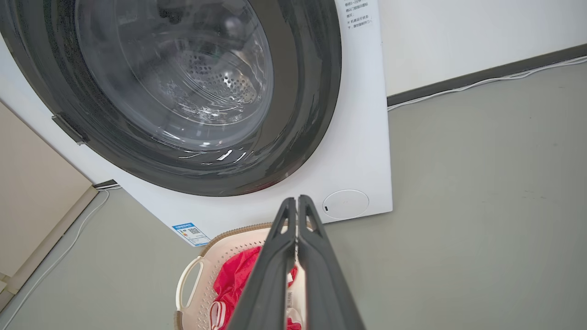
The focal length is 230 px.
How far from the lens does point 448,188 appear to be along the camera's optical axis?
0.57 meters

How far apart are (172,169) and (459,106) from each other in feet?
2.94

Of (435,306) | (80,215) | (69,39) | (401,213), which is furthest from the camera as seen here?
(80,215)

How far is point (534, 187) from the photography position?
499 mm

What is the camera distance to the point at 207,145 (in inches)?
17.67

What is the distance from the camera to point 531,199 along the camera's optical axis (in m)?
0.48

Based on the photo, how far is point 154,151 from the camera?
44.1 centimetres

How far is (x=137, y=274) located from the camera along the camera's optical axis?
73.9 centimetres

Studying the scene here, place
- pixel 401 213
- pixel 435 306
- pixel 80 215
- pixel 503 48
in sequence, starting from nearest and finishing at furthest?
pixel 435 306 < pixel 401 213 < pixel 503 48 < pixel 80 215

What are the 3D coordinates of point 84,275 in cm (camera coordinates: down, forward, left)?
(43.0, 83.6, 80.7)

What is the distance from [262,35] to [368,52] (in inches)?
6.01

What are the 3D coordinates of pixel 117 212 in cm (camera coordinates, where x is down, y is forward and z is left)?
(23.4, 107.7, 85.5)

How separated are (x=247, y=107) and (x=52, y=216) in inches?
53.67

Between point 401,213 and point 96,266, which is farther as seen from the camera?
point 96,266

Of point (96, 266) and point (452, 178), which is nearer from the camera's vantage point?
point (452, 178)

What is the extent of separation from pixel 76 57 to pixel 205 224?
1.468ft

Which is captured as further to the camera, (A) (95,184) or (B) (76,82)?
(A) (95,184)

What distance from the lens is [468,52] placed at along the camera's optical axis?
2.495ft

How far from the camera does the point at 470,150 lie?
630mm

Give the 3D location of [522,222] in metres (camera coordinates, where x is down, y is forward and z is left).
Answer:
(0.123, 0.461, -0.482)

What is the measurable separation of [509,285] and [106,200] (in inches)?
64.31

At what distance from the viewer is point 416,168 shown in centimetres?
65.1

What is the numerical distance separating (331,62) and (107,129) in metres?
0.41
